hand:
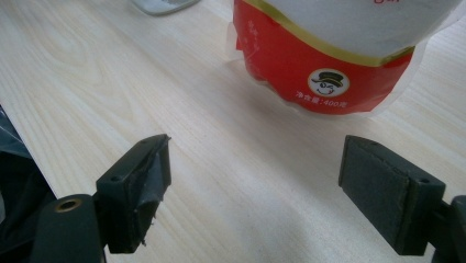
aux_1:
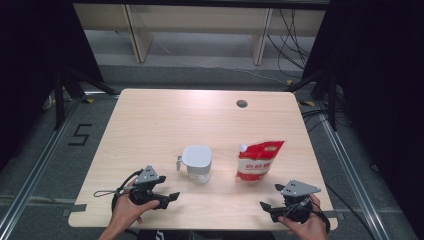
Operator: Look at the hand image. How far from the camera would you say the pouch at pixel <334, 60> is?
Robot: 4.7 inches.
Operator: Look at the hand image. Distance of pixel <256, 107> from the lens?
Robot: 7.0 inches.
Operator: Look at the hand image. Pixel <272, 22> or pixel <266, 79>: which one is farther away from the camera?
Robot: Pixel <266, 79>.
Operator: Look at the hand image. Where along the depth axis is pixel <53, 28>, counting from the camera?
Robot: 9.0 inches.
